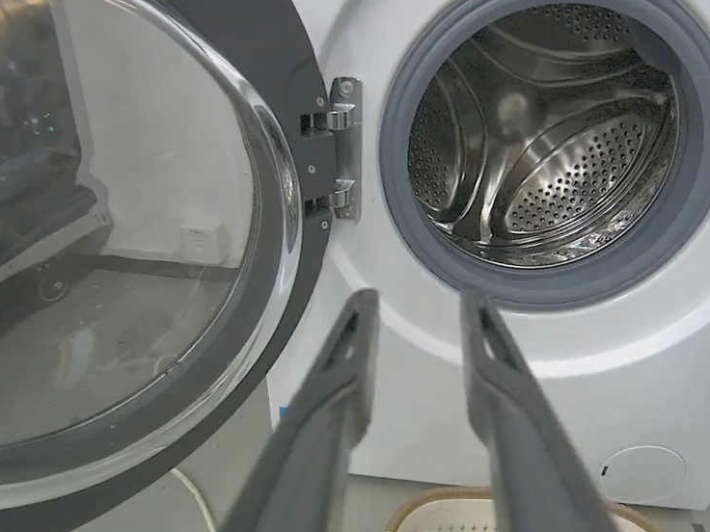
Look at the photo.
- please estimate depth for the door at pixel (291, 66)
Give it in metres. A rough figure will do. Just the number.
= 0.38
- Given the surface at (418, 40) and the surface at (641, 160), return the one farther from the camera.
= surface at (641, 160)
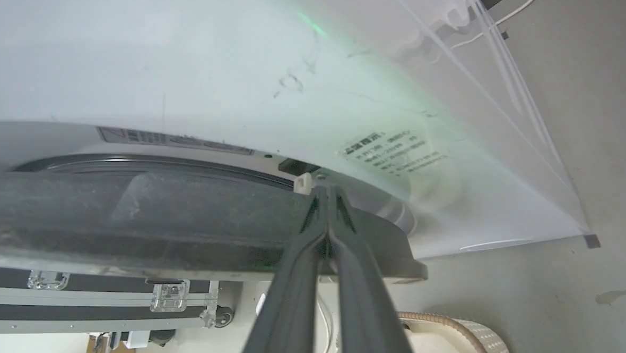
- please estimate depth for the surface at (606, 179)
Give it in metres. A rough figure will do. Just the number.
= 0.37
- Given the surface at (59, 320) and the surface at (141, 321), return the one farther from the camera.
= surface at (141, 321)
